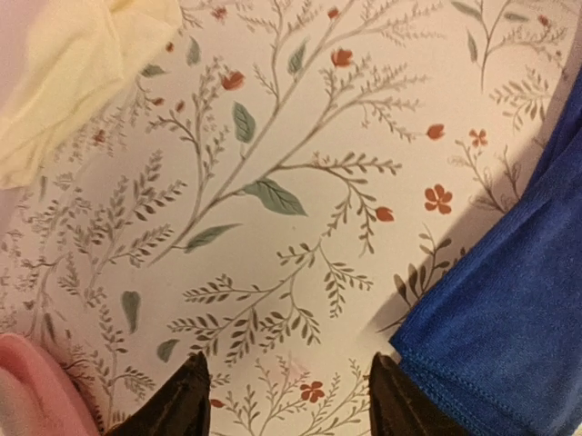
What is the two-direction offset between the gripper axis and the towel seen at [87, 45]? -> The alignment correction needed for the towel seen at [87, 45] in the tool frame is 175 mm to the left and 131 mm up.
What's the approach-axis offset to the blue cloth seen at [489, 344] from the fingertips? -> Something like 23 mm.
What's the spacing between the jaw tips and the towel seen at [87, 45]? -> Distance is 284 mm.
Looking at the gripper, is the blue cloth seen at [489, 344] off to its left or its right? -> For the blue cloth seen at [489, 344], it's right.
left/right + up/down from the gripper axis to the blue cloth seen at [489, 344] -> It's 102 mm to the right and 27 mm down in the gripper's frame.
